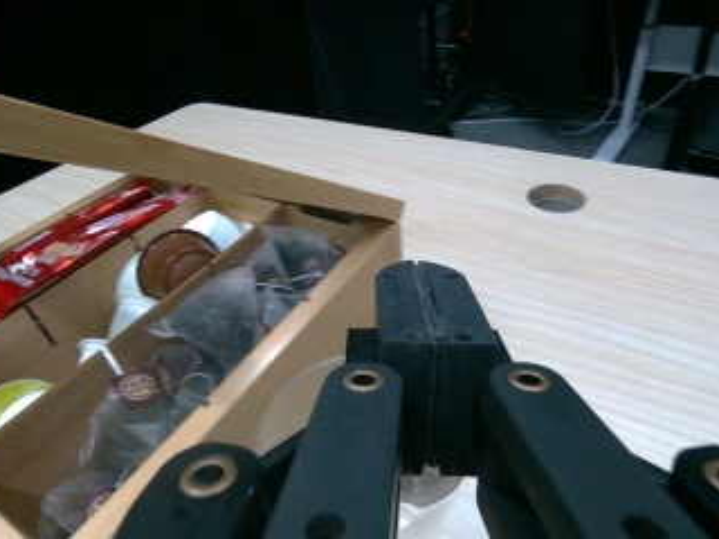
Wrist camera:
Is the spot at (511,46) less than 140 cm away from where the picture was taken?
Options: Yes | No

No

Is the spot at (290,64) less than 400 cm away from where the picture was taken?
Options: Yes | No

Yes

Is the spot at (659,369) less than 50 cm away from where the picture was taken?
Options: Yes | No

Yes

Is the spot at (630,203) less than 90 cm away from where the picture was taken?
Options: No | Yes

Yes

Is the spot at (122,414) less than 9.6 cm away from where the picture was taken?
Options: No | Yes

No

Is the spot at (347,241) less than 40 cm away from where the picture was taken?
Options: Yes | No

Yes

